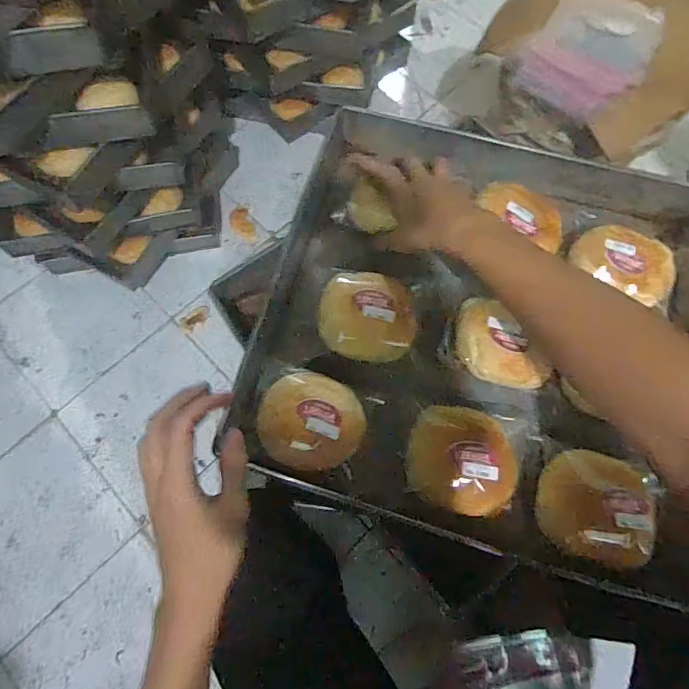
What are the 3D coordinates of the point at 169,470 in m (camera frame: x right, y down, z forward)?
(-0.122, 0.086, 0.314)

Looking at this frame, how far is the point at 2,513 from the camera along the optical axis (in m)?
0.80

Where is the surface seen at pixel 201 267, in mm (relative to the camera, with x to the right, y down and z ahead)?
(-325, -177, 1024)

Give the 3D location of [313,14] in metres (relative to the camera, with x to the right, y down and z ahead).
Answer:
(-0.064, -0.648, 0.886)

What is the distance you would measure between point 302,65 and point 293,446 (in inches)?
33.89

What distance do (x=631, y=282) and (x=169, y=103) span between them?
2.584 feet

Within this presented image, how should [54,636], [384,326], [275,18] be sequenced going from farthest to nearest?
[275,18]
[54,636]
[384,326]

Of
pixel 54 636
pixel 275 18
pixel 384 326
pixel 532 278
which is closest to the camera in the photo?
pixel 532 278

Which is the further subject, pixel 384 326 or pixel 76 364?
pixel 76 364

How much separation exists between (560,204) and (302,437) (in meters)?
0.39

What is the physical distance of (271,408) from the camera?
1.385 feet

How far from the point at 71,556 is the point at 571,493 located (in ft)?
2.67

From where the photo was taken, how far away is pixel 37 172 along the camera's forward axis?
2.296 ft

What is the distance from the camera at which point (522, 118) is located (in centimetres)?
77.8

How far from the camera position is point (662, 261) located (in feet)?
1.55

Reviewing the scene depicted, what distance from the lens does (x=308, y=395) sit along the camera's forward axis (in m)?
0.42

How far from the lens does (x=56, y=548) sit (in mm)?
790

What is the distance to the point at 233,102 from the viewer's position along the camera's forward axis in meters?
1.05

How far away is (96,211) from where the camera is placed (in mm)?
785

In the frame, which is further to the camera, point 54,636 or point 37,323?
point 37,323

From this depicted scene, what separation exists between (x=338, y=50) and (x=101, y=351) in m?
0.80

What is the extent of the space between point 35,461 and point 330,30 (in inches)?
40.02

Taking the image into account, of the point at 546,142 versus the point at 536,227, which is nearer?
the point at 536,227
